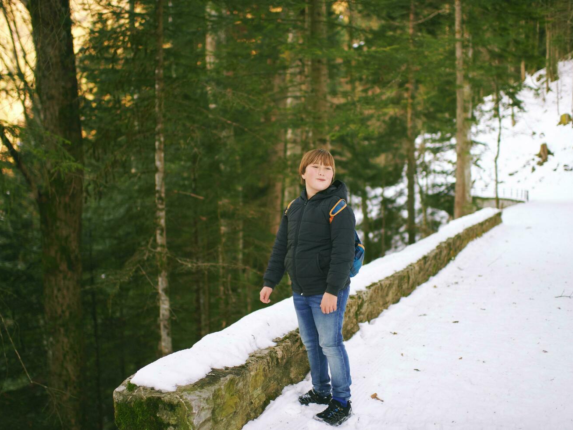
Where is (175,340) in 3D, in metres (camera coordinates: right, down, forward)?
(-3.47, 3.91, 12.29)

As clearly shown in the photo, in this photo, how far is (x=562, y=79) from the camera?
24.4 m

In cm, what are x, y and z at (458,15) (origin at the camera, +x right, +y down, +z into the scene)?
(502, -582, 1153)

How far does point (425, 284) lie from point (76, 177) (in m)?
5.61

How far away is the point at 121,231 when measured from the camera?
1127cm

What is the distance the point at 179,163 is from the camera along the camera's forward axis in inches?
414

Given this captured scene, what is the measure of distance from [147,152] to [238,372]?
23.4 ft

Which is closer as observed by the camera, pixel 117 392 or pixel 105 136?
pixel 117 392

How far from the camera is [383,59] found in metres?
8.13

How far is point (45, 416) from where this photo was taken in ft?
32.2

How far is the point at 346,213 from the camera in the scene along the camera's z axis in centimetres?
253

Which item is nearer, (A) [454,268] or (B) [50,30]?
(B) [50,30]

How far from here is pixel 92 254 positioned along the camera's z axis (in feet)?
38.0

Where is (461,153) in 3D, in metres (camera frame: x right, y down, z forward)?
(5.97, -2.09, 13.47)

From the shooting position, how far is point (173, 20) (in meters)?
8.37

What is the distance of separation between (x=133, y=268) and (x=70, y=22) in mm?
3607

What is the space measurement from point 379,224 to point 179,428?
1862 centimetres

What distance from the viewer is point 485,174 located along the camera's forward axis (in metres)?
30.2

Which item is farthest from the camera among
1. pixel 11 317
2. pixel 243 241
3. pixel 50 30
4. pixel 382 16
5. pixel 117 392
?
pixel 243 241

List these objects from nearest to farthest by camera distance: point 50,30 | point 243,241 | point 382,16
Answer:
point 50,30, point 382,16, point 243,241

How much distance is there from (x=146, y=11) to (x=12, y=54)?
2.38 meters

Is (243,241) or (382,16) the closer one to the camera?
(382,16)

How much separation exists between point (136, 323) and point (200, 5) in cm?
962
